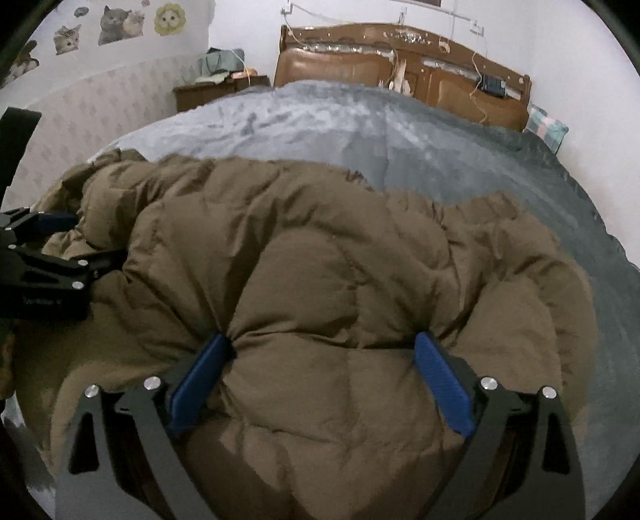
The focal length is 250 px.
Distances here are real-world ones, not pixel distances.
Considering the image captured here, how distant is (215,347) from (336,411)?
0.054 m

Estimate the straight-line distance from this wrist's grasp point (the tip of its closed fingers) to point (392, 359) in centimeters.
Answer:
4.1

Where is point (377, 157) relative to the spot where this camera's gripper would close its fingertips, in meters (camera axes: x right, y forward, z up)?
(0.113, 0.354, 0.261)

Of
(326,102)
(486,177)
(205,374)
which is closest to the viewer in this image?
(205,374)

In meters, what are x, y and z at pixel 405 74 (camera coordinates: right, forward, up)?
(0.520, 1.175, 1.202)

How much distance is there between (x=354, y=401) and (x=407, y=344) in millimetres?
42

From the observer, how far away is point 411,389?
88mm

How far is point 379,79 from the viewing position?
1232 millimetres

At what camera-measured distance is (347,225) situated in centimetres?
11.9

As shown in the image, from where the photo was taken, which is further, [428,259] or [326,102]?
[326,102]

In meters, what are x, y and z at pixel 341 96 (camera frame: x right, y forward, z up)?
(0.087, 1.012, 0.815)

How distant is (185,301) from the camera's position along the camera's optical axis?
0.350 feet

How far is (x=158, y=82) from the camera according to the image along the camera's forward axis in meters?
1.111

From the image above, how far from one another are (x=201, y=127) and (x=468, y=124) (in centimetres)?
119.2

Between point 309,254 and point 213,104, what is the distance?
3.921ft

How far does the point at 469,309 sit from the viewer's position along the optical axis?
11.5 cm

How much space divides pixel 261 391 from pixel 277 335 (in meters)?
0.025

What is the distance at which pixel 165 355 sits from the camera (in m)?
0.099

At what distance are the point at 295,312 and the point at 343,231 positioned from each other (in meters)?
0.045

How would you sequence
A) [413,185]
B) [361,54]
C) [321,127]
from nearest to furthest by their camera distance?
[413,185], [321,127], [361,54]

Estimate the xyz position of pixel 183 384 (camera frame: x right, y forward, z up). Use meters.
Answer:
(-0.045, 0.064, -0.039)

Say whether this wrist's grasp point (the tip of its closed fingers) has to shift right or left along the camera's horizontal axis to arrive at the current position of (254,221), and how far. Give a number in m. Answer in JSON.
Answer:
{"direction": "left", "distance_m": 0.035}

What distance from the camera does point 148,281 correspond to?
0.105 meters

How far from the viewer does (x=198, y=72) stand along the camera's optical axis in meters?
1.408

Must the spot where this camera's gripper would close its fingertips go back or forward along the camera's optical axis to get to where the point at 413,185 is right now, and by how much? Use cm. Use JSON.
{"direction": "forward", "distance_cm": 26.6}

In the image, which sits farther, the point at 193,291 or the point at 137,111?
the point at 137,111

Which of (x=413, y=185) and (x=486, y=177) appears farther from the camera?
(x=486, y=177)
